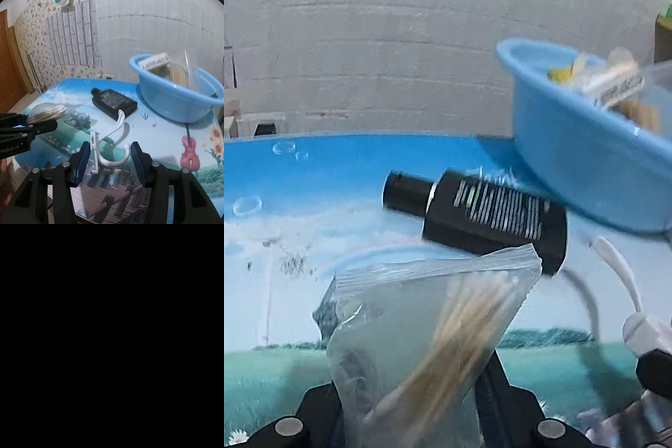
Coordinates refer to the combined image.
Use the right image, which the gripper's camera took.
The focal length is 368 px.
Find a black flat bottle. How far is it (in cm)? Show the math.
Position in the image: (487, 215)
Edges: (384, 189), (566, 240)
Apparent span = sqrt((566 - 384)^2 + (240 - 189)^2) = 189 px
True span ≈ 11.9 cm
Distance from the camera = focal length * true span / apparent span = 368 * 11.9 / 189 = 23.2 cm
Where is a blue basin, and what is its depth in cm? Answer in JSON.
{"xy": [595, 173], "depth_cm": 23.3}
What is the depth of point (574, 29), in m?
0.600
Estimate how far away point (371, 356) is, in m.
0.091
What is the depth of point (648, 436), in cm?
14.8
